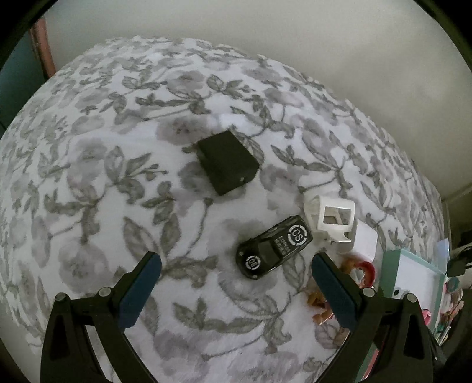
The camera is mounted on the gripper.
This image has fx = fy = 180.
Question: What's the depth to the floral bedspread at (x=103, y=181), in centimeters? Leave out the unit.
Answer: 15.4

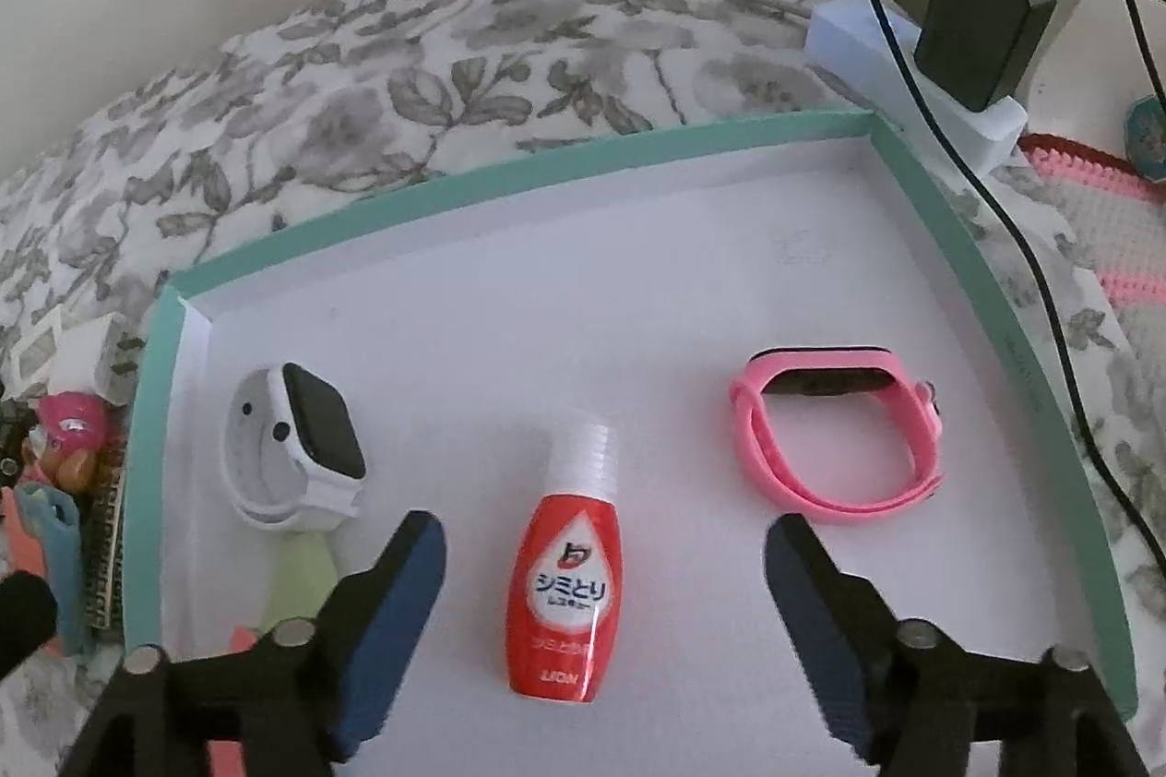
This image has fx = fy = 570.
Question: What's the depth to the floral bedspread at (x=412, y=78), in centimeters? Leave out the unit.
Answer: 24.9

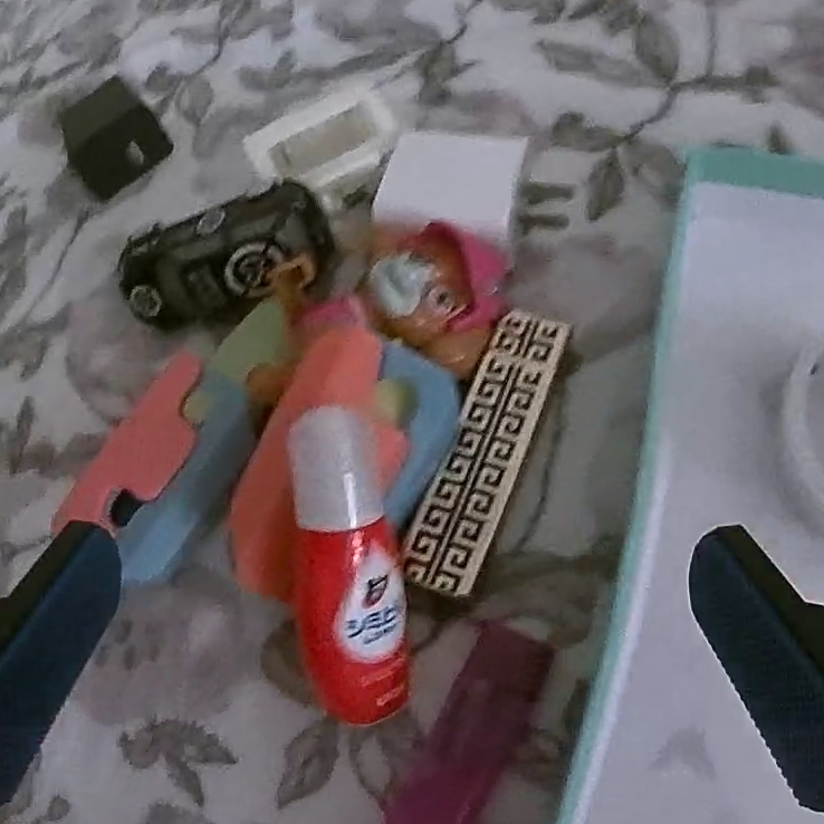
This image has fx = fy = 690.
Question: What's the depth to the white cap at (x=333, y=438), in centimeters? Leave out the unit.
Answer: 13.8

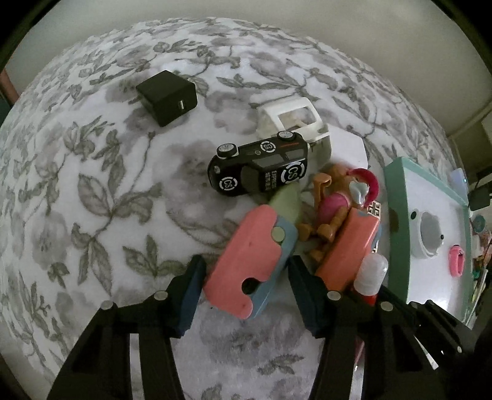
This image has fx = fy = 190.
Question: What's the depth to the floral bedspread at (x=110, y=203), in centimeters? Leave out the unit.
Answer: 12.3

